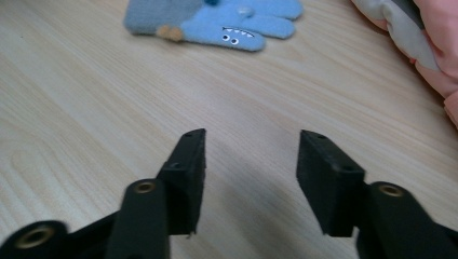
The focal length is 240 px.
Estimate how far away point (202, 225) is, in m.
0.115
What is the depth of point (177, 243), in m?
0.111
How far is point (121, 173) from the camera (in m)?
0.129
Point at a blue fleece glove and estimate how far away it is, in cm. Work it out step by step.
Location: (229, 24)
Edges: (124, 25), (293, 25)
Apparent size = 293 - 124 = 169 px
Actual size ≈ 12.8 cm
Distance = focal length * actual size / apparent size = 240 * 12.8 / 169 = 18.2 cm
